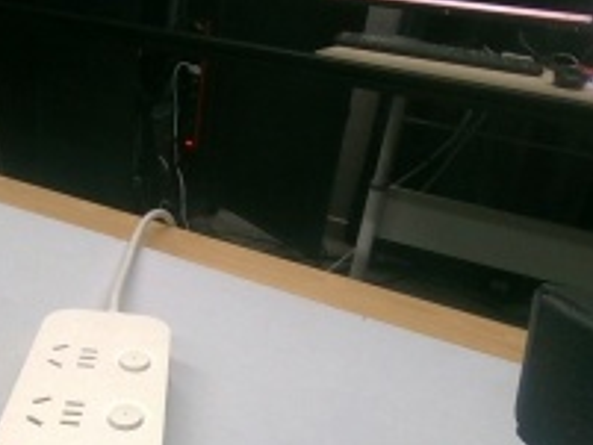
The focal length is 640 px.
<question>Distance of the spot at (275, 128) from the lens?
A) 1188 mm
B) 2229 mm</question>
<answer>B</answer>
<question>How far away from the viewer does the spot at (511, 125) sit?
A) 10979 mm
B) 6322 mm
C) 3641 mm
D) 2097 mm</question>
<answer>D</answer>
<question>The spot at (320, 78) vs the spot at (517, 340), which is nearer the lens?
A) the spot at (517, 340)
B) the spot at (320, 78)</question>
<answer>A</answer>
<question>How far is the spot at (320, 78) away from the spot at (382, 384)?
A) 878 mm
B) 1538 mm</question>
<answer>A</answer>
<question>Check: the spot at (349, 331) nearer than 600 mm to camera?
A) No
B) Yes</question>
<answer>B</answer>
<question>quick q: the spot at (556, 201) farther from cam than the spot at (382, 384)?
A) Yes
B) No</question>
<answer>A</answer>
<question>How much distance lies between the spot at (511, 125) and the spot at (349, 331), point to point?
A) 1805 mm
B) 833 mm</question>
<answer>A</answer>
